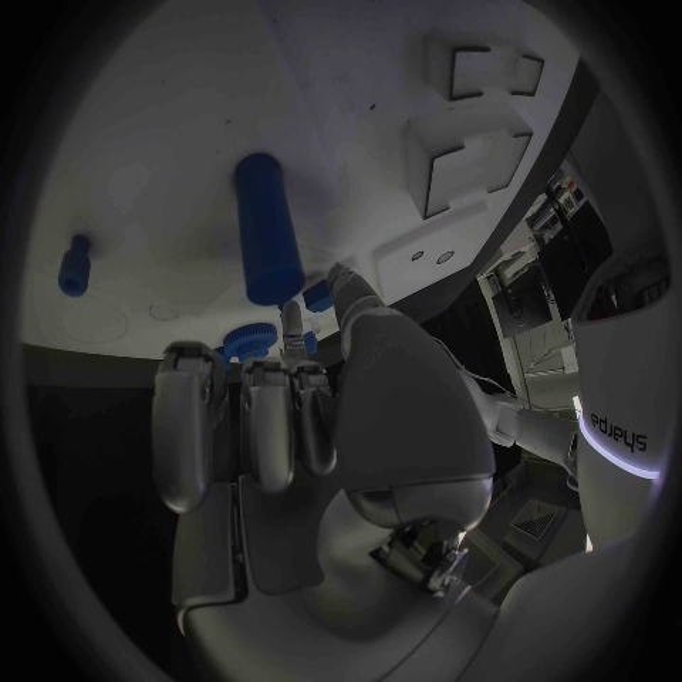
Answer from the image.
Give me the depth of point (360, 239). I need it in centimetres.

13.1cm.

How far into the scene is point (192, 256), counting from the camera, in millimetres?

The camera is 68mm from point (192, 256).

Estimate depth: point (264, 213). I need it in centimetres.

Approximately 4.4cm.

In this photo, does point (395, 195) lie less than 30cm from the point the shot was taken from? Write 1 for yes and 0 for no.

1

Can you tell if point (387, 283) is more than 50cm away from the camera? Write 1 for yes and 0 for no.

0

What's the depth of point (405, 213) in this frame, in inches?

It's about 4.7in away.

